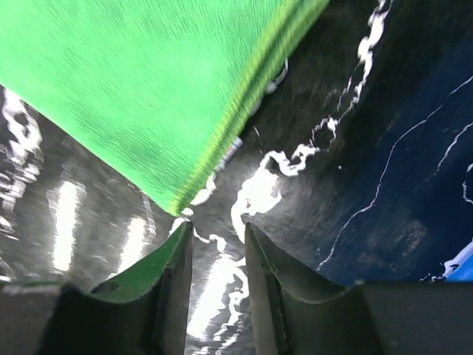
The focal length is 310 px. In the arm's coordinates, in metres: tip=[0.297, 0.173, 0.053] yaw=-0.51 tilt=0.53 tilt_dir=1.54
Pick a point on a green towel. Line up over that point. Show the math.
Green towel: pixel (154, 79)
Going straight down, the gripper lands at: (239, 191)
Error right in the picture ≈ -0.041 m
Error up in the picture ≈ 0.065 m
Picture right, in the arm's axes = (cos(yaw), sin(yaw)) = (cos(-0.51), sin(-0.51)) = (0.873, -0.488)
Picture up, in the arm's axes = (-sin(yaw), cos(yaw)) = (0.488, 0.873)
Move = error right × picture right + error up × picture up = -0.041 × (0.873, -0.488) + 0.065 × (0.488, 0.873) = (-0.004, 0.077) m
New position = tip + move = (0.297, 0.173) + (-0.004, 0.077) = (0.293, 0.250) m
Distance to move = √((-0.004)² + 0.077²) = 0.077 m
Lined up before moving (within 0.02 m)? 0.077 ≥ 0.02, so no
